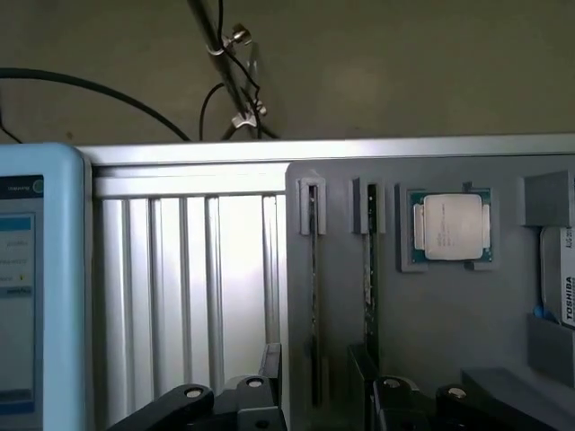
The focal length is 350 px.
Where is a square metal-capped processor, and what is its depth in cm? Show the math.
Position in the image: (452, 222)
Edge pixels: (413, 226), (490, 225)
Span in pixels = sqrt((490 - 413)**2 + (226 - 225)**2) = 77 px
Actual span ~ 5.0 cm
Distance from the camera = focal length * actual span / span in pixels = 350 * 5.0 / 77 = 22.7 cm
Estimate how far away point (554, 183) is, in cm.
20.9
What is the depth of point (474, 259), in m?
0.226
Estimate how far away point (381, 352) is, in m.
0.235
